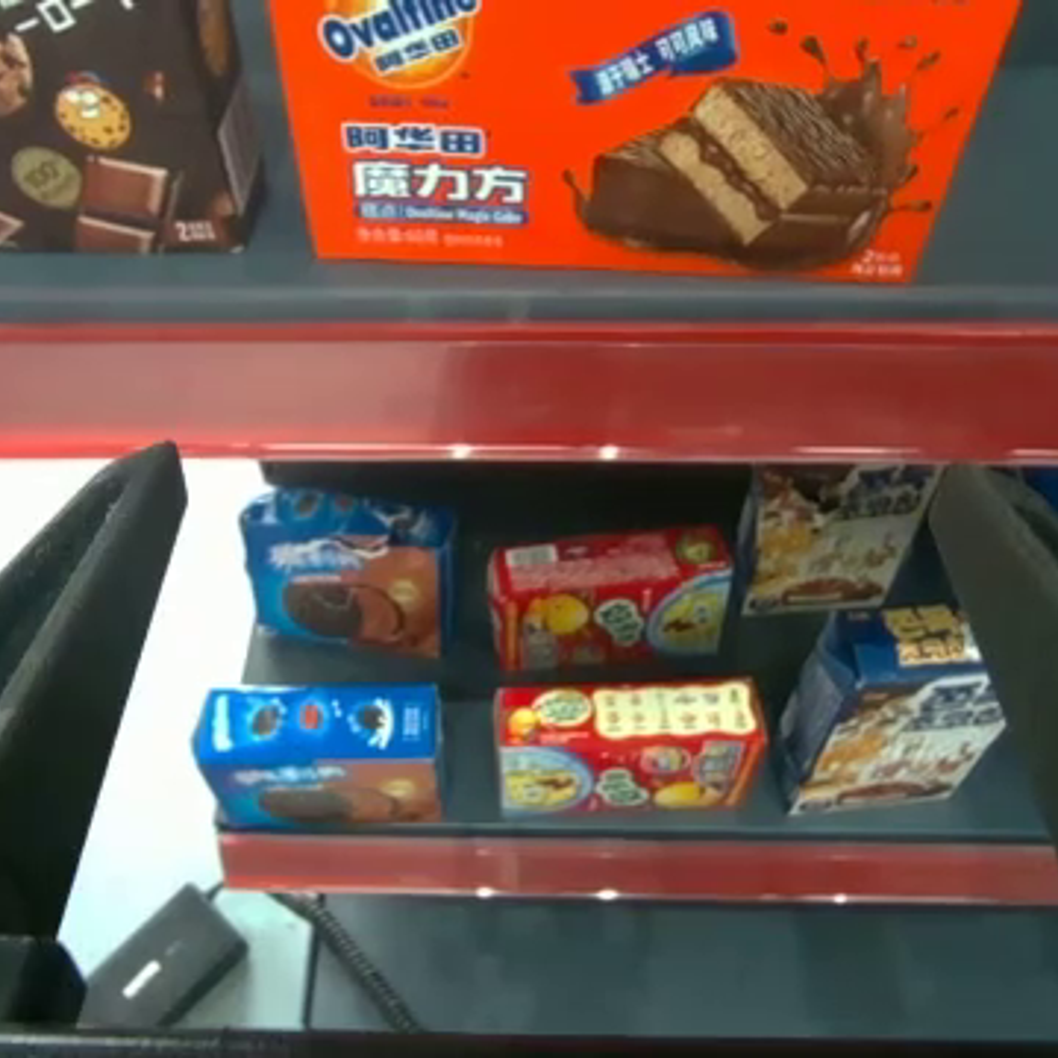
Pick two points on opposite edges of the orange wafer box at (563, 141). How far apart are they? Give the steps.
Actual span ≈ 18.0 cm
Opposite edges: (295, 141), (965, 141)
Span in pixels = 965 − 295 = 670 px
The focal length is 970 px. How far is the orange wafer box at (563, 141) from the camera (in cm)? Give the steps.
Distance = focal length × actual span / span in pixels = 970 × 18.0 / 670 = 26.1 cm
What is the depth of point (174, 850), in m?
1.161
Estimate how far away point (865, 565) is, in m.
0.677
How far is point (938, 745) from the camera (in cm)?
56.4
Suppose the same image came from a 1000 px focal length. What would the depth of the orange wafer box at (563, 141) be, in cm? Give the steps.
Distance = focal length × actual span / span in pixels = 1000 × 18.0 / 670 = 26.9 cm
